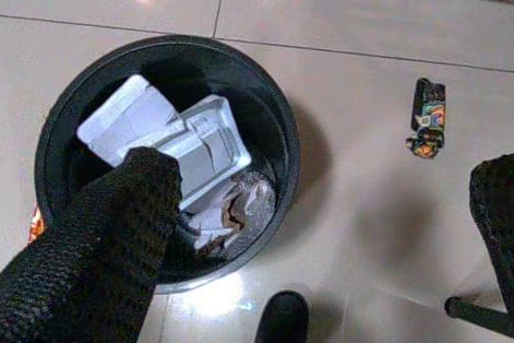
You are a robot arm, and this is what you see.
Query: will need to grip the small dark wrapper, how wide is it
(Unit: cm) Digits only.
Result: 5.2
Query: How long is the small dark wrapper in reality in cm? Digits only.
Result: 12.0
